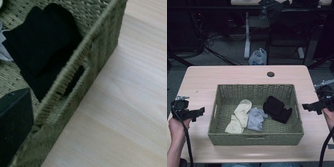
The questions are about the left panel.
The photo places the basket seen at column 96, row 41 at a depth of seventeen centimetres.
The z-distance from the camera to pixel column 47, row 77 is twenty-four centimetres.
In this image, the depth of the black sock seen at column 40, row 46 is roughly twenty-four centimetres.
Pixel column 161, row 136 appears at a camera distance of twenty-two centimetres.
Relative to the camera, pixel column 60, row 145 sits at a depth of twenty-four centimetres.
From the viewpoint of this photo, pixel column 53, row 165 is twenty-three centimetres away.
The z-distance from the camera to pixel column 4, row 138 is seven centimetres.
